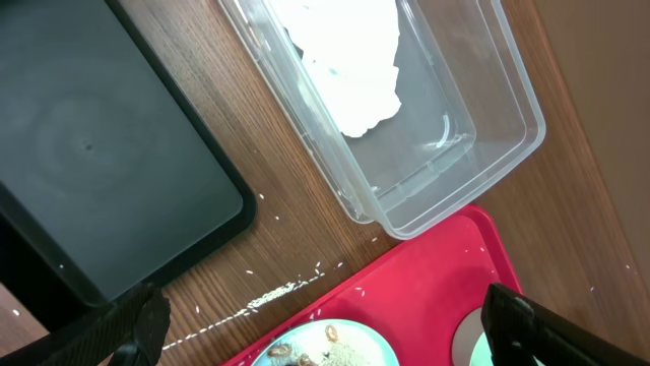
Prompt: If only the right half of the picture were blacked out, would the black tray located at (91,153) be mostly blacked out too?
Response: No

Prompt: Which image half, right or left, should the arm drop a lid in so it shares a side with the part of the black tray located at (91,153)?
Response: Left

